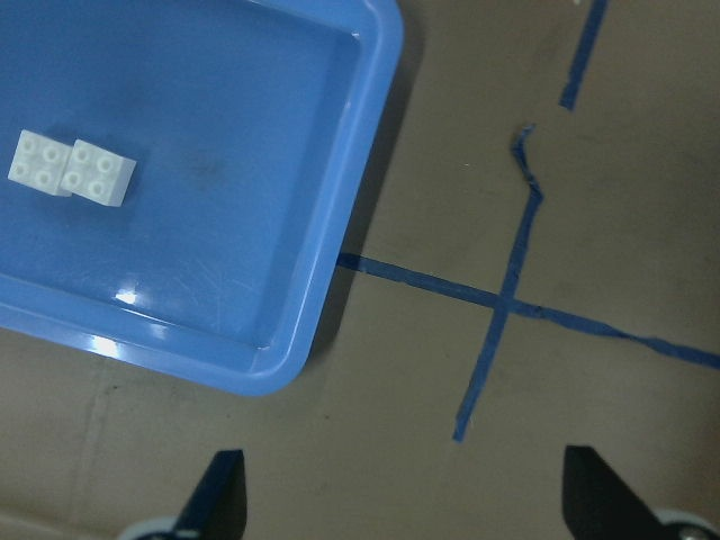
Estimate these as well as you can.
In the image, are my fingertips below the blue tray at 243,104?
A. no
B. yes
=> B.
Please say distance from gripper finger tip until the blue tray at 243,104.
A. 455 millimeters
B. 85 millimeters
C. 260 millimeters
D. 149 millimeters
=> C.
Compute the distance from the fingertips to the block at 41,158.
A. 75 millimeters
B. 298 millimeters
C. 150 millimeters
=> B.
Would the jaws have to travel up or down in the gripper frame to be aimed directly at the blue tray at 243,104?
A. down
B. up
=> B.
